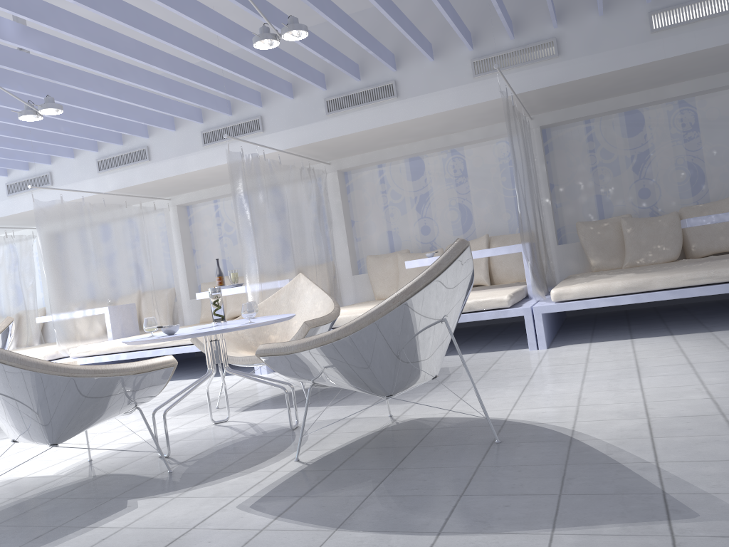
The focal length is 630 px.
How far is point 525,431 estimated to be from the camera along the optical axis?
2.39m

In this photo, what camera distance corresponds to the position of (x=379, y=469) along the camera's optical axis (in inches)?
86.0

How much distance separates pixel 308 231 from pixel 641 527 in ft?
16.5

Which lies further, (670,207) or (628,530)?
(670,207)

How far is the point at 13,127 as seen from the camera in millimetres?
5985

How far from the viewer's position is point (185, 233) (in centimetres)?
791

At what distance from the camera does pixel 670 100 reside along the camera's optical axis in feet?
19.4

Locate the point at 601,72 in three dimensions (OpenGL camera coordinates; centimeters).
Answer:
(190, 161, -505)

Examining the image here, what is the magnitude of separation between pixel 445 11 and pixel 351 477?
3.53m

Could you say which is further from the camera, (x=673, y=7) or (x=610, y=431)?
(x=673, y=7)

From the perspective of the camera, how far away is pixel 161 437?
3.25m

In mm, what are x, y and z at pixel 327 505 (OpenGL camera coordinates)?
(-111, -700, -1908)

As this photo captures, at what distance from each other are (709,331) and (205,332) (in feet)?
10.5

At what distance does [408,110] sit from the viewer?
564cm

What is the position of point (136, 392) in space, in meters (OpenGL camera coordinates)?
(-0.88, -0.46, -2.44)

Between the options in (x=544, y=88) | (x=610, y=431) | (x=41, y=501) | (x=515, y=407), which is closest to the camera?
(x=610, y=431)

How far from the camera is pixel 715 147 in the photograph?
19.1 feet

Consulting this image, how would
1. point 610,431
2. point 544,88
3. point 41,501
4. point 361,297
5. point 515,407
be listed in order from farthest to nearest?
1. point 361,297
2. point 544,88
3. point 515,407
4. point 41,501
5. point 610,431

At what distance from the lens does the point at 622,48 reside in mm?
4982

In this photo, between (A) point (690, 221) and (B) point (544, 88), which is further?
(B) point (544, 88)

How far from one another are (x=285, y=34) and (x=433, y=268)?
2.42 metres

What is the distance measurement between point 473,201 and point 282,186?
6.82 ft

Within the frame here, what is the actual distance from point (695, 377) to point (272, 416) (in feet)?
6.84
